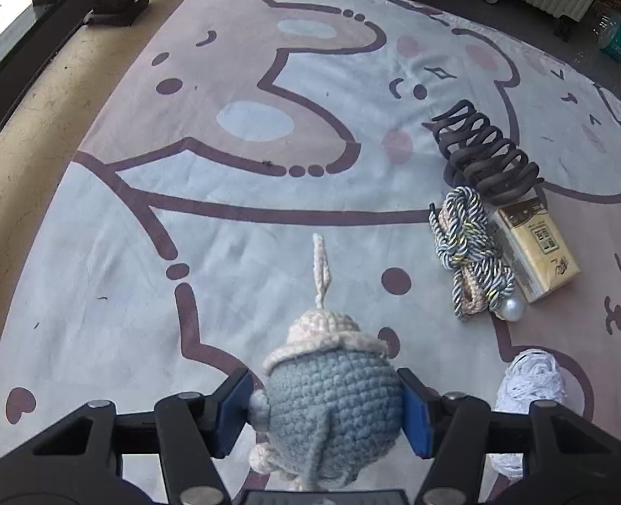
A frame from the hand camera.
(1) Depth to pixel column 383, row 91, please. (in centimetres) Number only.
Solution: 37.5
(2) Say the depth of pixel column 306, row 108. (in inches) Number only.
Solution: 13.6
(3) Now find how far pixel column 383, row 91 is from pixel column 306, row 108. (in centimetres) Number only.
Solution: 8.6
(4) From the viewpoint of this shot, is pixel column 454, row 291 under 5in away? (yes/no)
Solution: no
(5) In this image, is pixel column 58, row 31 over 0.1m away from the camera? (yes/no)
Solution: yes
